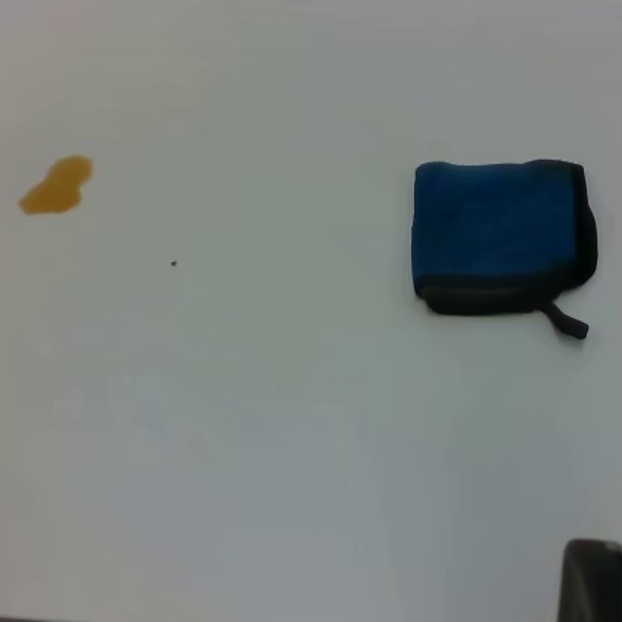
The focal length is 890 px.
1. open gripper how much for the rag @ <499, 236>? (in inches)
4.6 inches.
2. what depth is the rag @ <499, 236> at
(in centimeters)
57.6 centimeters.
